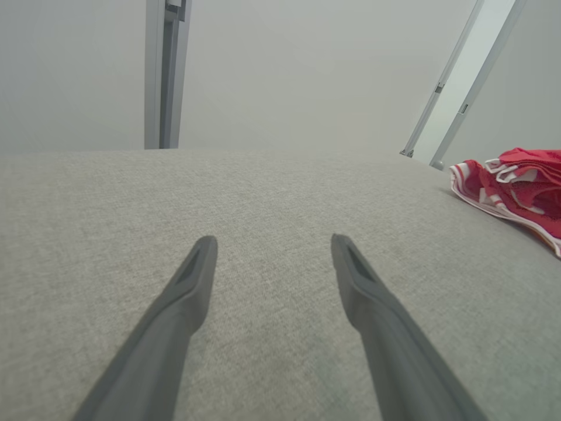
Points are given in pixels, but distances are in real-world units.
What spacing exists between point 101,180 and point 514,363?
10.21 inches

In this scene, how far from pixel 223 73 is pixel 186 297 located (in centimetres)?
58.2

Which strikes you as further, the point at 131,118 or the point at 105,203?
the point at 131,118

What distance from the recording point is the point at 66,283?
11.0 cm

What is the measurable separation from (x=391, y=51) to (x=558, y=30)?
1.781ft

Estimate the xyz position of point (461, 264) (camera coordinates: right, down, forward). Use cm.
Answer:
(12.8, 3.8, 20.1)

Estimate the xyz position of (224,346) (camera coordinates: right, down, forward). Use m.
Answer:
(-0.021, 0.051, 0.104)

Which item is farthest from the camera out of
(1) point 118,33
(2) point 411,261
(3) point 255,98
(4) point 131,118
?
(3) point 255,98

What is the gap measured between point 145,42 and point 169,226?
43.6cm

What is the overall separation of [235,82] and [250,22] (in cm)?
11.0

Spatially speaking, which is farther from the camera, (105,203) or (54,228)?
(105,203)

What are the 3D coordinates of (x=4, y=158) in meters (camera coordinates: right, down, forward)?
(-0.192, -0.036, 0.192)

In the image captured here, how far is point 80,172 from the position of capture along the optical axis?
195 mm

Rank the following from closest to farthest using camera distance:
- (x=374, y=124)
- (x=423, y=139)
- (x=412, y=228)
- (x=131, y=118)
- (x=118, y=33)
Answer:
(x=412, y=228)
(x=118, y=33)
(x=131, y=118)
(x=374, y=124)
(x=423, y=139)

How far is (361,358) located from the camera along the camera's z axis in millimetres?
114

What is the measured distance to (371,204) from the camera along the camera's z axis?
0.826 ft

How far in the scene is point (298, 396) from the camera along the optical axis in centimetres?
9.5

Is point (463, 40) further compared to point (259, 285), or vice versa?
point (463, 40)

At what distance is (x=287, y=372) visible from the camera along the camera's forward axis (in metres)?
0.10

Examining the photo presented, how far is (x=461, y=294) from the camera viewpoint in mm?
170

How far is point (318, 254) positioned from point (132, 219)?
106 millimetres

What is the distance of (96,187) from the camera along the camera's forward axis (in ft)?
0.58

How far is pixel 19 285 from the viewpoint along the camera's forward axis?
10.4 centimetres
